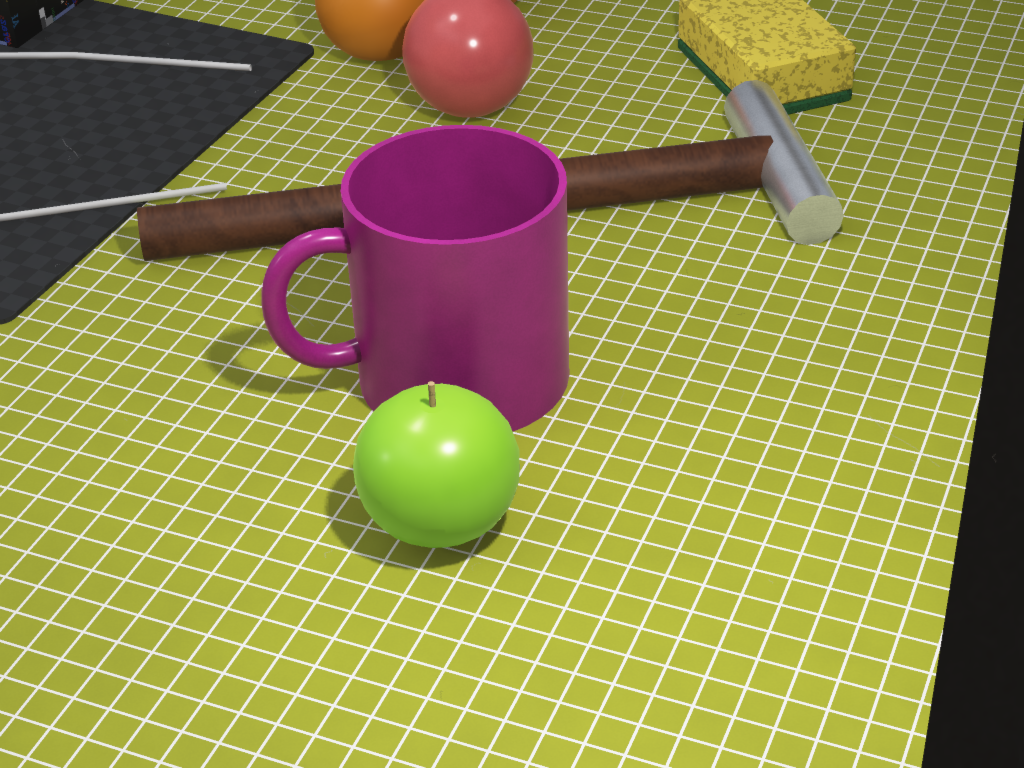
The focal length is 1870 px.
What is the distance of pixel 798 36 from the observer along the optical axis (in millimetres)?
956

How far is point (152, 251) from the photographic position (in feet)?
2.81

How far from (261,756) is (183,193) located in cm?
35.9

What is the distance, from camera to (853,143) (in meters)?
0.93

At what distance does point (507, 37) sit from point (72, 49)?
0.863 ft

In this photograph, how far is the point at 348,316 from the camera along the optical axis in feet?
2.72

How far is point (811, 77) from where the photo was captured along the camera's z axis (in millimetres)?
948

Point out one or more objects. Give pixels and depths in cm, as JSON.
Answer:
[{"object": "mug", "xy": [446, 289], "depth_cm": 71.3}, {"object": "sponge", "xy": [769, 49], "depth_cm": 94.6}]

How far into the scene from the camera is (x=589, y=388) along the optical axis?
78.3 cm

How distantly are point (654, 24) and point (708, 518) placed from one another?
410mm

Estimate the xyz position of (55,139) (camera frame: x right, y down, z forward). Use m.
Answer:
(-0.233, -0.125, 0.954)

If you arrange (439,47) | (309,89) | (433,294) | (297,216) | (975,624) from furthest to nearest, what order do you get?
(309,89) > (439,47) > (297,216) > (433,294) > (975,624)

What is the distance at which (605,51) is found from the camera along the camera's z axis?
1.02 meters

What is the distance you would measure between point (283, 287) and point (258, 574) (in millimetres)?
115

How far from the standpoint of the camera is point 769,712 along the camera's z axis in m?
0.64

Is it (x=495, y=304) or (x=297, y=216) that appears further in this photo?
(x=297, y=216)

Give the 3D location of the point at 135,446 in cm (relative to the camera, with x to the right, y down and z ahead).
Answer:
(-15.3, 2.5, 76.1)

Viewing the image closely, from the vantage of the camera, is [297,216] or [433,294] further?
[297,216]
